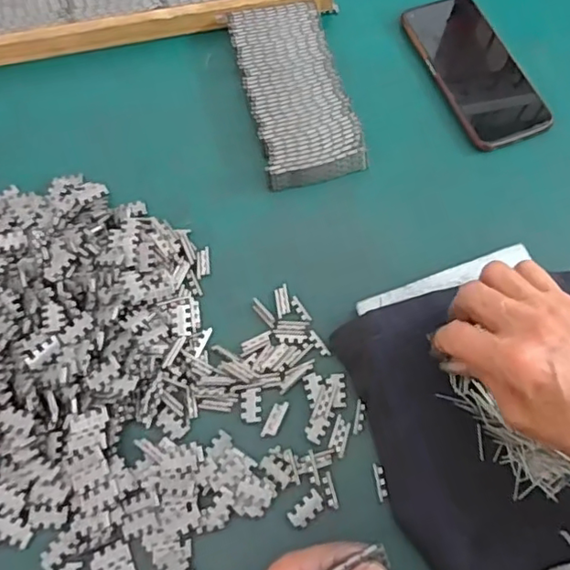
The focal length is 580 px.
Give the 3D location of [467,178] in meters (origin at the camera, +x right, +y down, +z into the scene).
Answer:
(0.150, -0.087, 0.453)

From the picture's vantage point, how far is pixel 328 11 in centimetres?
50.2

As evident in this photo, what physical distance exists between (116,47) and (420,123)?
0.938ft

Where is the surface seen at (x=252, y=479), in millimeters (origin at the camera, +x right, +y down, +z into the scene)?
(-17, 116, 386)

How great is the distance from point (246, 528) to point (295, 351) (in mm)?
108

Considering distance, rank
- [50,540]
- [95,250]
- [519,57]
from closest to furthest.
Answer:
1. [50,540]
2. [95,250]
3. [519,57]

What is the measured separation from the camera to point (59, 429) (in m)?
0.397

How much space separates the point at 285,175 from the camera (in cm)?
44.6

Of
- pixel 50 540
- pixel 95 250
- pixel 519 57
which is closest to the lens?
pixel 50 540

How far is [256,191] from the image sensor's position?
0.462 metres

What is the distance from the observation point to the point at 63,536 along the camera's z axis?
1.268 ft

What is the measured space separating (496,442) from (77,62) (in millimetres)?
472

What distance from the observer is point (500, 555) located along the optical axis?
0.356 meters

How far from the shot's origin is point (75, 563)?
1.257 ft

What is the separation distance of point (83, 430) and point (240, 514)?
110 mm

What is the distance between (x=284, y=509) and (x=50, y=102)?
0.392 metres

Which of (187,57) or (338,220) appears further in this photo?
(187,57)

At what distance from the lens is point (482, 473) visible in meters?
0.373

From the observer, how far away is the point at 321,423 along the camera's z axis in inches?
15.68

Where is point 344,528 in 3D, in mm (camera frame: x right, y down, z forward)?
(39, 145, 381)

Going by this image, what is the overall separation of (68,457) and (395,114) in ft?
1.132

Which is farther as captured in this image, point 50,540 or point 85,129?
point 85,129

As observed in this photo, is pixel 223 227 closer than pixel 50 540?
No
